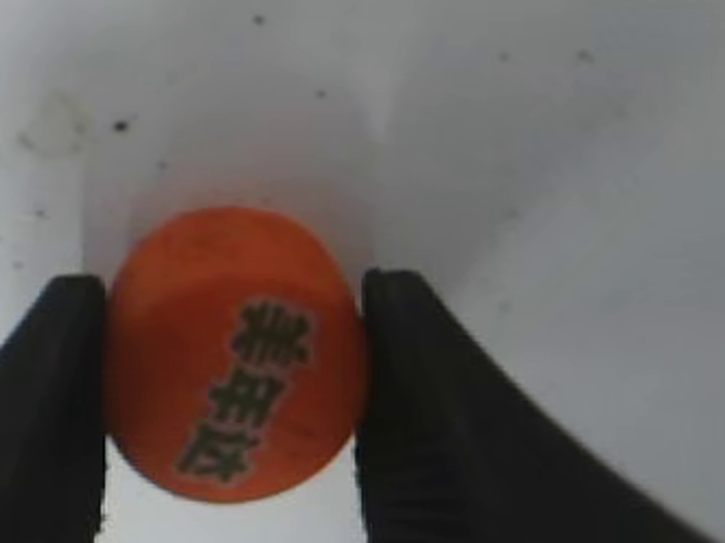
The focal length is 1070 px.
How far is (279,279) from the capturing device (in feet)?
0.352

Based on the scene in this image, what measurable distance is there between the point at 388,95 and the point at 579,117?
0.021 metres

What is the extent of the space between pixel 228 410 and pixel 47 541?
0.028 metres

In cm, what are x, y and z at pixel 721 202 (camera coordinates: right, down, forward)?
(4.0, -0.8, 12.5)

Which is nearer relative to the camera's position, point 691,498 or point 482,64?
point 482,64

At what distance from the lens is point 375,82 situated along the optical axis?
0.379 ft

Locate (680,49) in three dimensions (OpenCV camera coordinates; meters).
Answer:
(0.033, -0.024, 0.116)

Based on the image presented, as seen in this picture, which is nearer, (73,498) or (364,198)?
(73,498)

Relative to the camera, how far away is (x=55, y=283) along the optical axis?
0.373ft

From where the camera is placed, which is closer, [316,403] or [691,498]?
[316,403]

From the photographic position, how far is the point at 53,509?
3.51 inches

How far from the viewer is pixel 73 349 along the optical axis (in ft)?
0.324

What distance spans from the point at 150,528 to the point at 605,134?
0.237ft

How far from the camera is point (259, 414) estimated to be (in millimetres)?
111

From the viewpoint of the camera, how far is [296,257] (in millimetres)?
110

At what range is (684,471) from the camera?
5.44 inches

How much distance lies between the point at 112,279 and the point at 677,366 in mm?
66

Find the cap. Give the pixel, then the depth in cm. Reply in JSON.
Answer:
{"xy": [237, 353], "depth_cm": 10.8}
